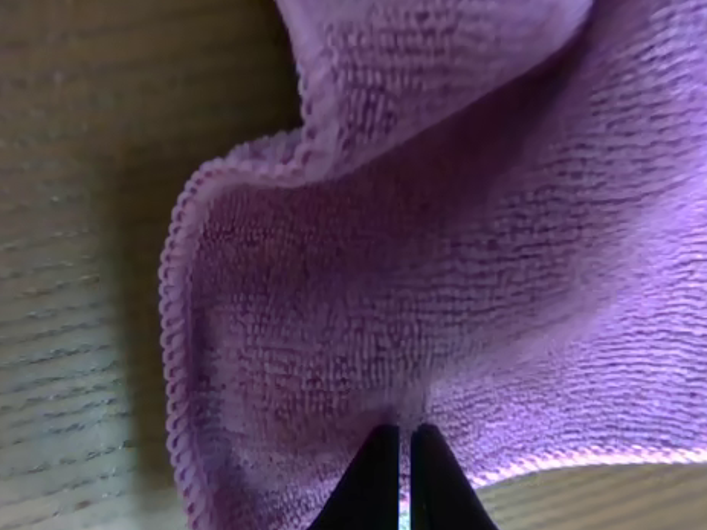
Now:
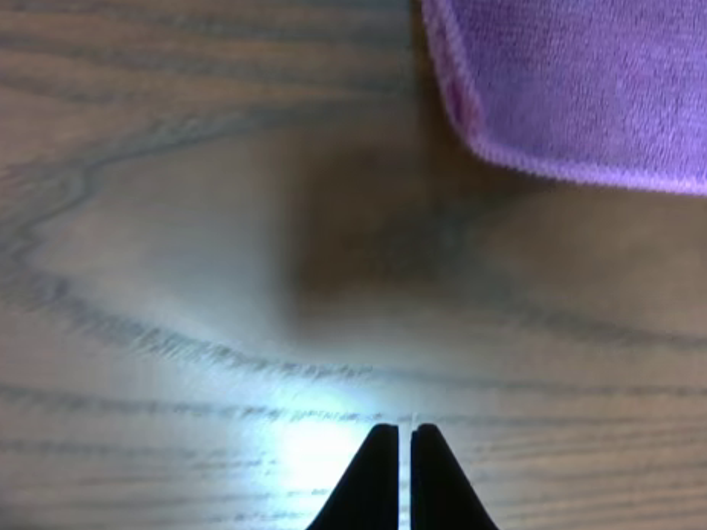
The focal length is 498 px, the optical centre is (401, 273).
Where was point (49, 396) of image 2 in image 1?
out of view
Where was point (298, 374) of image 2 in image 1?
out of view
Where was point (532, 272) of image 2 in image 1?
out of view
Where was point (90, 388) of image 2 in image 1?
out of view
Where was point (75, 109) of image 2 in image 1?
out of view
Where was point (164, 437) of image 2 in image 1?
out of view
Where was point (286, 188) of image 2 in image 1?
out of view
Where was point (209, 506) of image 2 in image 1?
out of view
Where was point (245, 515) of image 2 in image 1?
out of view
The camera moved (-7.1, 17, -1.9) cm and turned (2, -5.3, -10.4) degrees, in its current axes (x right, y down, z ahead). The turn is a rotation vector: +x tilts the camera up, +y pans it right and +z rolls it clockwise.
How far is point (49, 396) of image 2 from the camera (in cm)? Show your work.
Same point in image 1: out of view, so can't triangulate
Depth ≈ 13.0 cm
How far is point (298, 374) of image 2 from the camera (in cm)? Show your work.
Same point in image 1: out of view, so can't triangulate
Depth ≈ 13.6 cm
